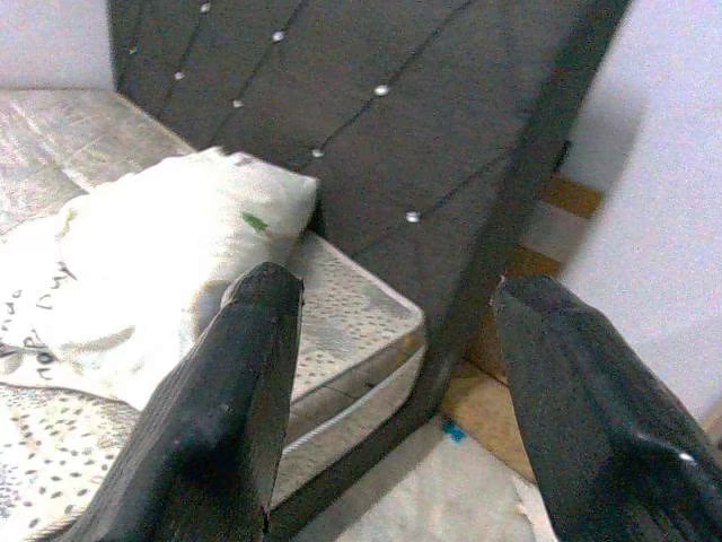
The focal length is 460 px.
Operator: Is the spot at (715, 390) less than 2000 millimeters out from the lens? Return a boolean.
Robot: True
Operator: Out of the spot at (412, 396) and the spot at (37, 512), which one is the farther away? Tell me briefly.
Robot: The farther one is the spot at (412, 396).
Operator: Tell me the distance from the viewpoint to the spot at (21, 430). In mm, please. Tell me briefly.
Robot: The depth is 500 millimeters.
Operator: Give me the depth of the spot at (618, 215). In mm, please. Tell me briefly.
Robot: It's roughly 937 millimeters from the lens.
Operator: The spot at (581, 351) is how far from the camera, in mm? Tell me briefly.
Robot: I'd say 68 millimeters.
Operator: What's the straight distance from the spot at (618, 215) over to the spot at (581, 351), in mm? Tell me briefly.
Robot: ~1011 millimeters
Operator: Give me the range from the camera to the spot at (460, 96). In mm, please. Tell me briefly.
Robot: Close to 664 millimeters.
